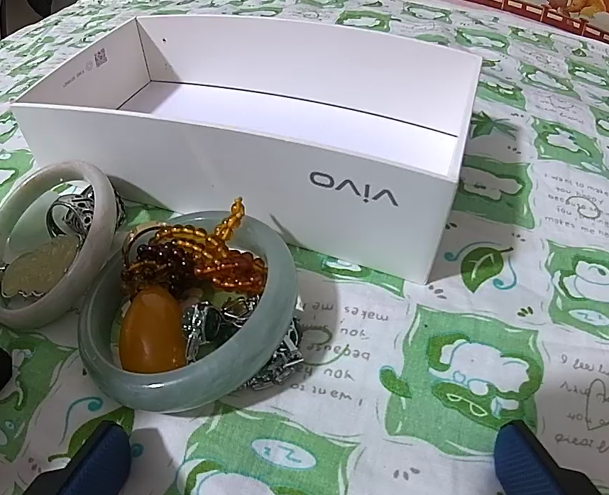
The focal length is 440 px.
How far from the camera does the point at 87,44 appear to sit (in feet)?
1.090

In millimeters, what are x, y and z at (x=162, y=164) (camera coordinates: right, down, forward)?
(-51, -31, 150)

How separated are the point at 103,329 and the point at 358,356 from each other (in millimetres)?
80

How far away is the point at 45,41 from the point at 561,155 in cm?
47.0

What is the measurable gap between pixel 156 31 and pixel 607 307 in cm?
25.4

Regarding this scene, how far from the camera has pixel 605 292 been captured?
0.437ft

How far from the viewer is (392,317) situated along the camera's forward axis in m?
0.131

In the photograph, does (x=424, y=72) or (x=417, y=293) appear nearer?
(x=417, y=293)

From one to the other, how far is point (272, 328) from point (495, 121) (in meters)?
0.168

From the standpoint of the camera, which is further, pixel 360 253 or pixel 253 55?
pixel 253 55

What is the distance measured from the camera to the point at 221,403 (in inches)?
4.43

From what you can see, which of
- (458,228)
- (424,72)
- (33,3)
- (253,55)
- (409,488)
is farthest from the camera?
(33,3)

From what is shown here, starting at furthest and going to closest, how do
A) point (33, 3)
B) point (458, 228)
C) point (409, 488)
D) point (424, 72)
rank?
1. point (33, 3)
2. point (424, 72)
3. point (458, 228)
4. point (409, 488)

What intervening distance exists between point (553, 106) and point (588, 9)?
283 mm

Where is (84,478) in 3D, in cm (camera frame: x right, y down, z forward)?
(-4.7, 4.7, 7.4)

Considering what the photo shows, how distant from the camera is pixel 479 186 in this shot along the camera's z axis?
174 mm

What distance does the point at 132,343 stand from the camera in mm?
116

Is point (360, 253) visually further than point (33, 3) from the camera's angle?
No

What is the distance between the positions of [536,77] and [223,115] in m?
0.210

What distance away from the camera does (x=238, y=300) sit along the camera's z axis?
0.438ft

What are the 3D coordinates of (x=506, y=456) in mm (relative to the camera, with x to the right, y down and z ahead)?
(51, 51, 92)

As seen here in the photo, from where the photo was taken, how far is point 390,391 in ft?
0.374

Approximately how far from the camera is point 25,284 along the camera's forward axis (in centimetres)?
13.8
